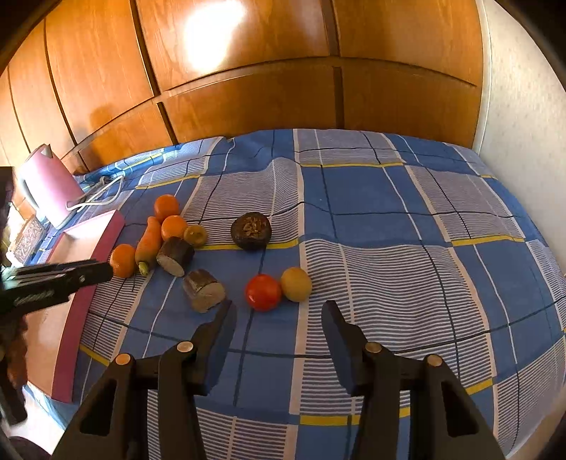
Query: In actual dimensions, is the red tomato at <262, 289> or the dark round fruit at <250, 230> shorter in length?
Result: The red tomato
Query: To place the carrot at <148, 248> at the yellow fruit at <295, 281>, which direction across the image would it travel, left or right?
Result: Right
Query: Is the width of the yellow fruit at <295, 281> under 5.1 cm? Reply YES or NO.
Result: YES
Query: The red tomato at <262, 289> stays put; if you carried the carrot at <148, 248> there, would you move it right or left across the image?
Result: Right
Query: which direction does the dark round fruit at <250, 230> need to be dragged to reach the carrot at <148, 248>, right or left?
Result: Left
